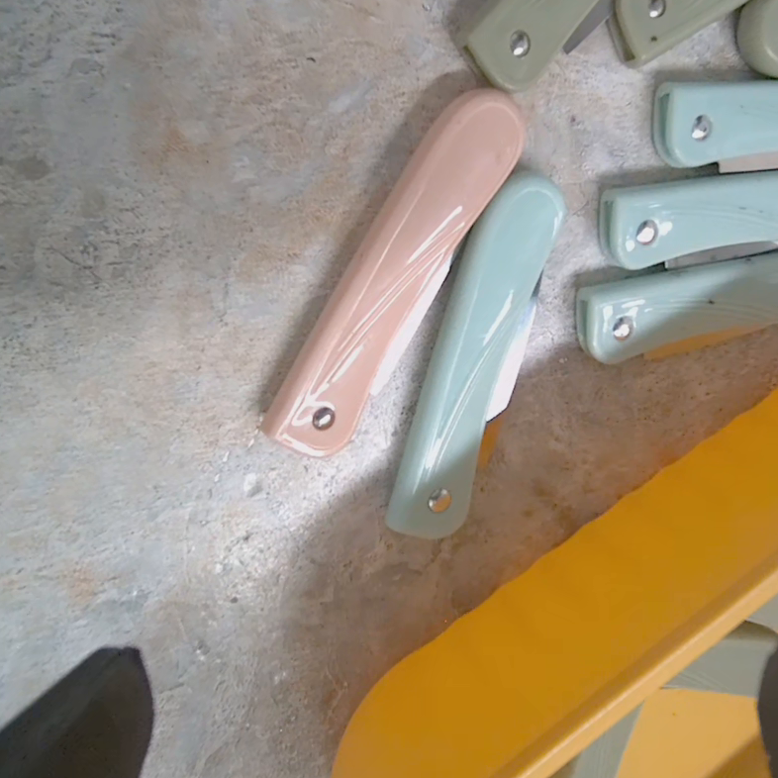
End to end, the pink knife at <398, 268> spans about 9.6 cm.
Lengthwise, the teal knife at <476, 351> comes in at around 9.5 cm.
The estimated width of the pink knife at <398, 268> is 2.0 cm.
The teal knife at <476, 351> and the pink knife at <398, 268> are 3.1 cm apart.
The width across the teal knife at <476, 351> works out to 2.4 cm.
